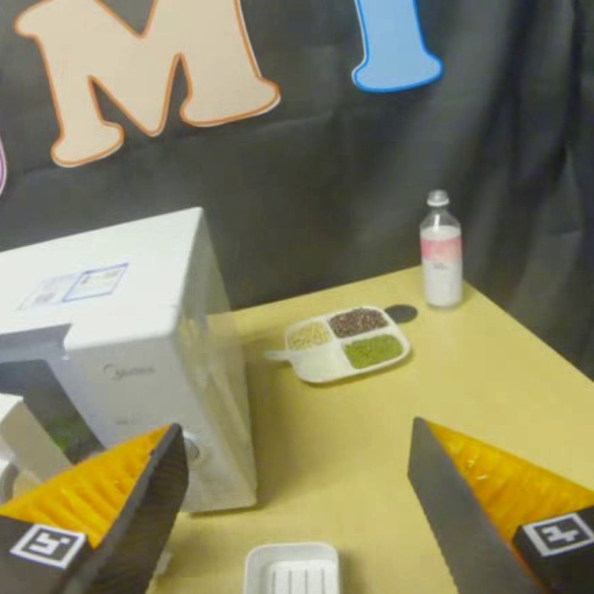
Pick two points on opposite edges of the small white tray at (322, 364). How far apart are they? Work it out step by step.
Real span ~ 17.8 cm
Opposite edges: (277, 360), (401, 329)
Apparent span = sqrt((401 - 277)**2 + (360 - 329)**2) = 128 px
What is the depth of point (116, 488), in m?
0.095
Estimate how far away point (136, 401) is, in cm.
26.9
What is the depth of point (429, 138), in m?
0.676
